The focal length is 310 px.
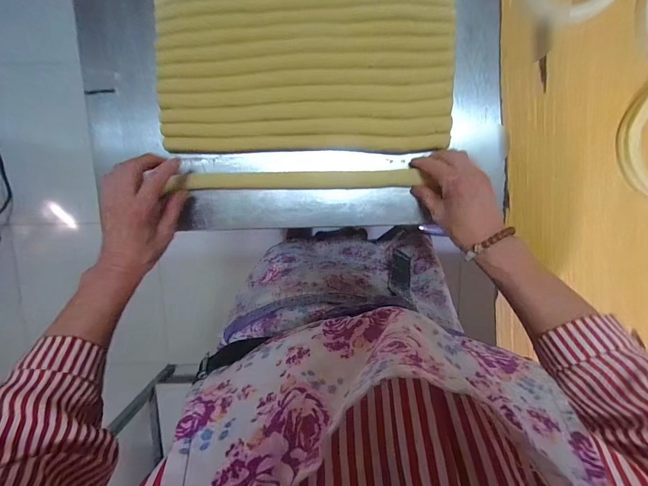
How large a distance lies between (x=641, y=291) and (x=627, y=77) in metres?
0.287

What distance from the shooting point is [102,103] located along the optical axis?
41.1 cm

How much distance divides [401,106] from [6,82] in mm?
1738

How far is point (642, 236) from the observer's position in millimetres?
420

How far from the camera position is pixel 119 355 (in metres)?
1.174

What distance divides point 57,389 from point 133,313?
42.99 inches

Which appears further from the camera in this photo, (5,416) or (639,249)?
(639,249)

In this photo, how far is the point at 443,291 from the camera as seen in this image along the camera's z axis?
0.424 m

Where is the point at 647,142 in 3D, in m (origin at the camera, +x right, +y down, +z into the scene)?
(0.417, -0.130, 0.399)

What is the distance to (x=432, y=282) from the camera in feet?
1.484

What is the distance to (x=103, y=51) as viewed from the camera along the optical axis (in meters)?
0.398

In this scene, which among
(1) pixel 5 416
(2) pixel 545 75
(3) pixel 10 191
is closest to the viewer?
(1) pixel 5 416

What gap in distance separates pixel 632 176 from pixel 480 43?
26.1cm

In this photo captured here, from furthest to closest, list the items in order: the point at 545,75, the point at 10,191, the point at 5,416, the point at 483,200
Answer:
the point at 10,191
the point at 545,75
the point at 483,200
the point at 5,416

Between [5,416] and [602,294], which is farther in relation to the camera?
[602,294]

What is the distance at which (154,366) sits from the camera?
1.274 m

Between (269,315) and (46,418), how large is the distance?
20.2 centimetres

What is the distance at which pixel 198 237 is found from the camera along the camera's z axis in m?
1.598

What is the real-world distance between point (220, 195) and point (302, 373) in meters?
0.320

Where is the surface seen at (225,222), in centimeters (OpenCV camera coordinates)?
(-13.8, -2.9, 43.6)

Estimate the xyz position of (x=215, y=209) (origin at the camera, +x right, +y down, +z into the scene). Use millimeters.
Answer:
(-152, -46, 432)

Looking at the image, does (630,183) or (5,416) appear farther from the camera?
(630,183)

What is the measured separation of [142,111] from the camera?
1.366ft
